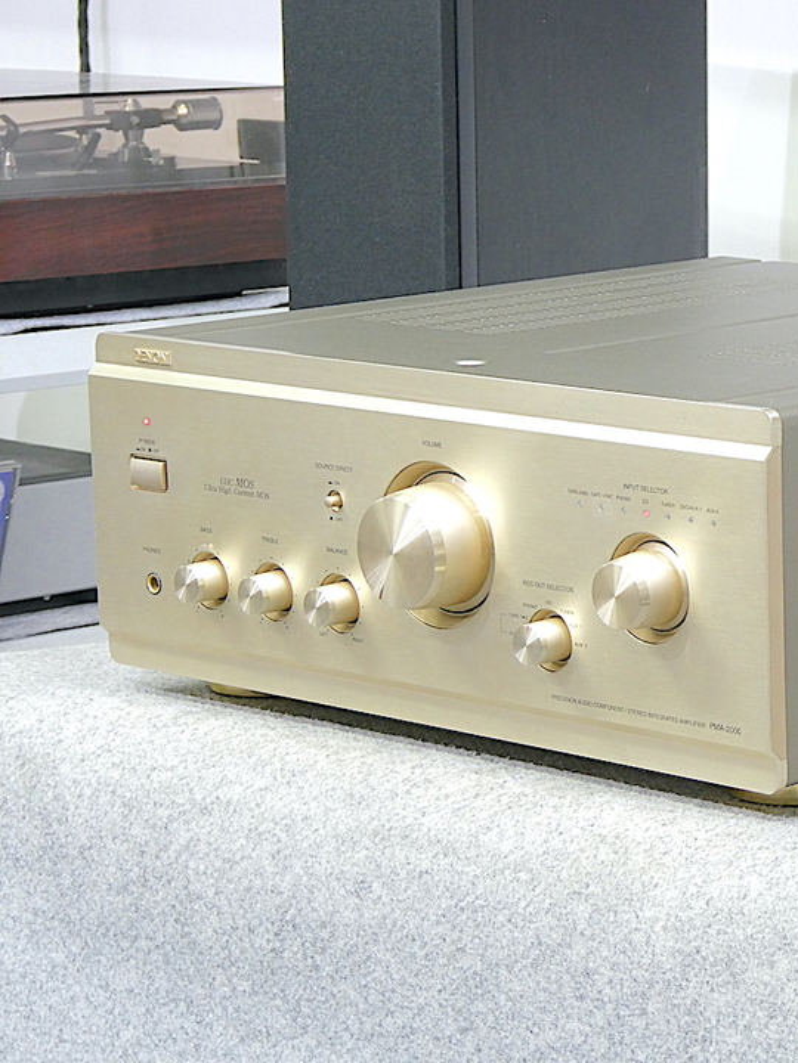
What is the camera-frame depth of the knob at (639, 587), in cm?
148.3
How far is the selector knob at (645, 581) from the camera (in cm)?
148.3
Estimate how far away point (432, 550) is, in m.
1.55
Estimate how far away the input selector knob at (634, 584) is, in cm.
148.3
